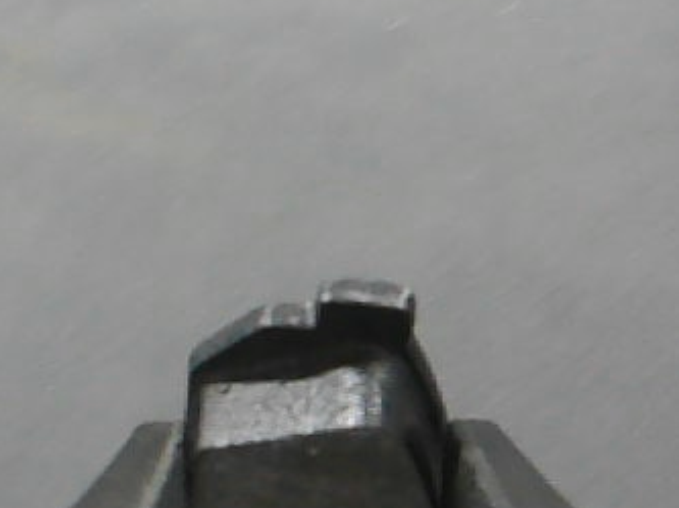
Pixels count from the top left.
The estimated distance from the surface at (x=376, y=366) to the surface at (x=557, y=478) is 25.9 centimeters.
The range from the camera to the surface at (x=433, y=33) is 49.3 centimeters.
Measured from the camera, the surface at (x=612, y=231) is 40.8 centimeters away.
